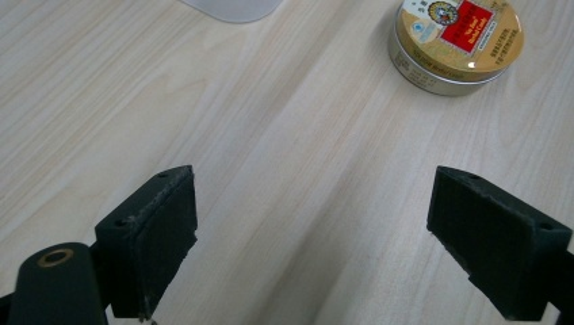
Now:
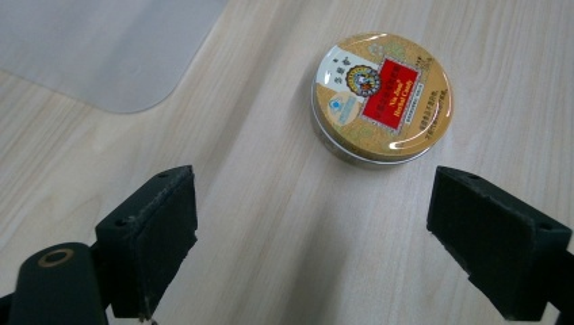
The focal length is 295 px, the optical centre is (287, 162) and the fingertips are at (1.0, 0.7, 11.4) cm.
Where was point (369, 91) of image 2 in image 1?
[447, 21]
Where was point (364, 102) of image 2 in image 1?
[443, 29]
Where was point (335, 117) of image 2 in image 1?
[416, 36]
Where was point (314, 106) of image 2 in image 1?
[397, 29]
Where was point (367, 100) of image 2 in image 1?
[445, 28]
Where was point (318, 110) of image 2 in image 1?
[402, 30]
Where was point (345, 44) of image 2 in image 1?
out of view
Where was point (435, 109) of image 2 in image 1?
[506, 42]
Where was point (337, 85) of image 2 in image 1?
[420, 14]
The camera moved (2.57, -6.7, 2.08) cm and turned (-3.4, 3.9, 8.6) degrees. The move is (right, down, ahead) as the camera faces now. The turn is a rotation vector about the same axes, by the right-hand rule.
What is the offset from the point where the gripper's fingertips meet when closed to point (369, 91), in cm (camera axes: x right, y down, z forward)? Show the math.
Match in image 1: (447, 21)
Lens distortion: small
With the camera's turn undone = (447, 21) rotated by (3.4, -3.9, -8.6) degrees = (403, -17)
Shift in y = -17 − 91 = -108 px
Pixels from centre = -17 − 162 = -179 px
Depth = (focal length × move down − pixels from centre × move ahead) ÷ shift = (295 × (-6.7) − (-179) × 2.08) ÷ (-108) = (-1976.5 − (-372.32)) ÷ (-108) = -1604.18 ÷ (-108) = 14.9 cm
Right of the camera = (x − centre x) × depth ÷ focal length = (369 − 287) × 14.9 ÷ 295 = 4.1 cm
Down from the camera = (y − centre y) × depth ÷ focal length = (91 − 162) × 14.9 ÷ 295 = -3.6 cm
From the fingertips = (right, down, depth) − fingertips = (4.1, -3.6, 14.9) − (1.0, 0.7, 11.4) = (3.1, -4.3, 3.5) cm
If I closed now, would that point be between the fingertips? no
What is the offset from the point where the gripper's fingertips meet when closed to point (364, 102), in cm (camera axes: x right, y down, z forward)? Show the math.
Match in image 1: (443, 29)
Lens distortion: small
With the camera's turn undone = (443, 29) rotated by (3.4, -3.9, -8.6) degrees = (400, -9)
Shift in y = -9 − 102 = -111 px
Pixels from centre = -9 − 162 = -171 px
Depth = (focal length × move down − pixels from centre × move ahead) ÷ shift = (295 × (-6.7) − (-171) × 2.08) ÷ (-111) = (-1976.5 − (-355.68)) ÷ (-111) = -1620.82 ÷ (-111) = 14.6 cm
Right of the camera = (x − centre x) × depth ÷ focal length = (364 − 287) × 14.6 ÷ 295 = 3.8 cm
Down from the camera = (y − centre y) × depth ÷ focal length = (102 − 162) × 14.6 ÷ 295 = -3.0 cm
From the fingertips = (right, down, depth) − fingertips = (3.8, -3.0, 14.6) − (1.0, 0.7, 11.4) = (2.8, -3.7, 3.2) cm
If I closed now, would that point be between the fingertips? no
